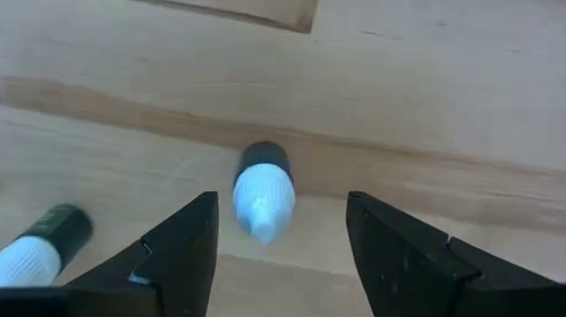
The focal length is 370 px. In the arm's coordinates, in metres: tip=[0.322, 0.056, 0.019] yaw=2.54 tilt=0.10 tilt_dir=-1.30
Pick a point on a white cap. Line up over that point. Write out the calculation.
White cap: pixel (263, 194)
Where the gripper would land: (291, 210)
Error right in the picture ≈ -0.007 m
Error up in the picture ≈ 0.009 m
Picture right, in the arm's axes = (cos(yaw), sin(yaw)) = (cos(2.54), sin(2.54)) = (-0.824, 0.566)
Picture up, in the arm's axes = (-sin(yaw), cos(yaw)) = (-0.566, -0.824)
Move = error right × picture right + error up × picture up = -0.007 × (-0.824, 0.566) + 0.009 × (-0.566, -0.824) = (0.001, -0.011) m
Goal = tip + move = (0.322, 0.056) + (0.001, -0.011) = (0.323, 0.045) m
Length of the move = √(0.001² + (-0.011)²) = 0.011 m
Already lined up (within 0.02 m)? 0.011 < 0.02, so yes
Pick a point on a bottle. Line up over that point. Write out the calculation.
Bottle: pixel (28, 263)
Where the gripper would land: (291, 210)
Error right in the picture ≈ -0.080 m
Error up in the picture ≈ -0.017 m
Picture right, in the arm's axes = (cos(yaw), sin(yaw)) = (cos(2.54), sin(2.54)) = (-0.824, 0.566)
Picture up, in the arm's axes = (-sin(yaw), cos(yaw)) = (-0.566, -0.824)
Move = error right × picture right + error up × picture up = -0.080 × (-0.824, 0.566) + (-0.017) × (-0.566, -0.824) = (0.076, -0.031) m
Goal = tip + move = (0.322, 0.056) + (0.076, -0.031) = (0.398, 0.025) m
Length of the move = √(0.076² + (-0.031)²) = 0.082 m
Already lined up (within 0.02 m)? 0.082 ≥ 0.02, so no
